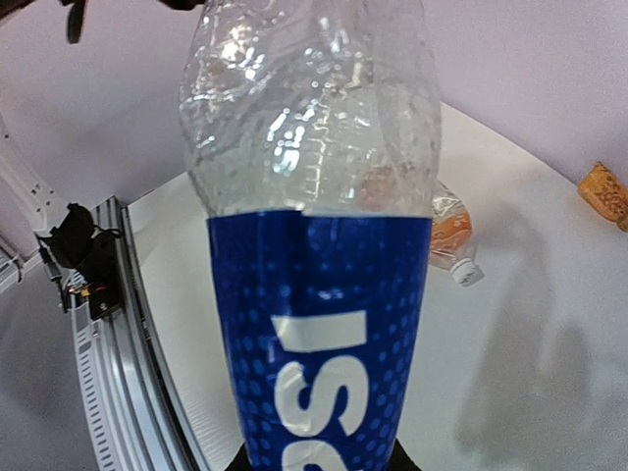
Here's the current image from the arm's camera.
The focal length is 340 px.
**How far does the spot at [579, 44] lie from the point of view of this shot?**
roughly 33.8 centimeters

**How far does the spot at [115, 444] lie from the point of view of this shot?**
roughly 32.6 centimeters

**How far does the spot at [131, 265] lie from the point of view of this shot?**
roughly 52.1 centimeters

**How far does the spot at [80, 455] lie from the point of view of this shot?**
roughly 31.4 centimeters

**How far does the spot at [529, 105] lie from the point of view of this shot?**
roughly 49.2 centimeters

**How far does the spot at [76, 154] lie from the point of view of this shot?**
roughly 55.6 centimeters

